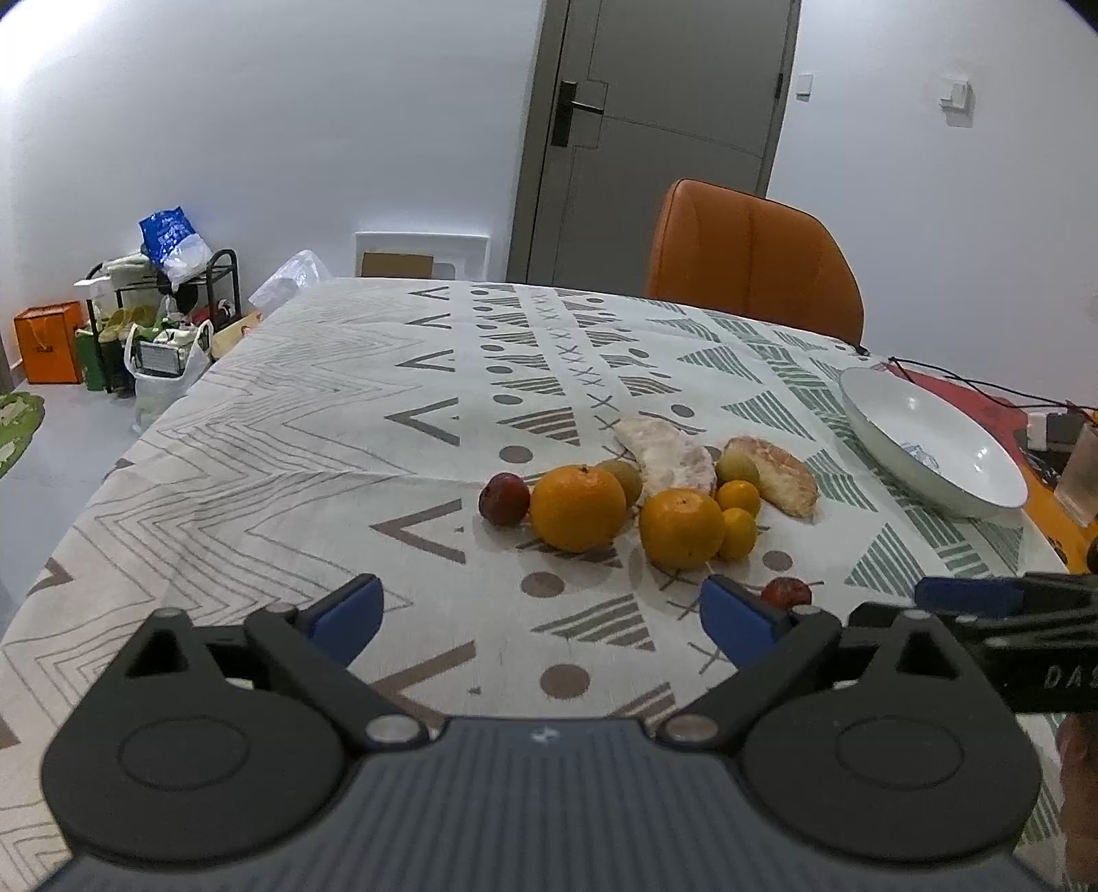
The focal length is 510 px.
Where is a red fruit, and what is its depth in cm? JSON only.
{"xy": [505, 499], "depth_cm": 22.8}
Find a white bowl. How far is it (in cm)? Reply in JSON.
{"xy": [909, 429], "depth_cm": 39.0}
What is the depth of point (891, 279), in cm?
102.2
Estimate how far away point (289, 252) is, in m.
1.51
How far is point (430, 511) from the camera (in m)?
0.24
